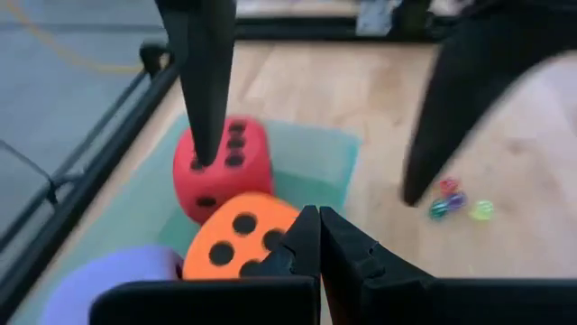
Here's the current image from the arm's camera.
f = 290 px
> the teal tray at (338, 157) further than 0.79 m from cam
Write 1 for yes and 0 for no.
0
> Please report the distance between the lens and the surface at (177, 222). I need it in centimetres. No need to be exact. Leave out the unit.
29
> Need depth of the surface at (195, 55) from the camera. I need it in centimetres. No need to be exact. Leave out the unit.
10
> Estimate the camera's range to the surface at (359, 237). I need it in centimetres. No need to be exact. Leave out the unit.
8
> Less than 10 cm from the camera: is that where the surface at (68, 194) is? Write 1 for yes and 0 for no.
0
